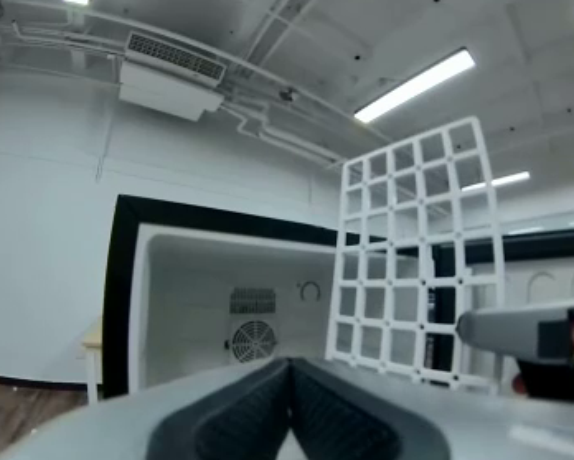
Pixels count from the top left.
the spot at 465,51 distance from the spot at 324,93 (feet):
5.7
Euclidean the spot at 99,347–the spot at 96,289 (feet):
2.8
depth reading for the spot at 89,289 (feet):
6.0
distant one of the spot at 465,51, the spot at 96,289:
spot at 96,289
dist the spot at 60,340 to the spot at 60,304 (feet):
1.1
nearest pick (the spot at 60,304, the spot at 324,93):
spot at 60,304
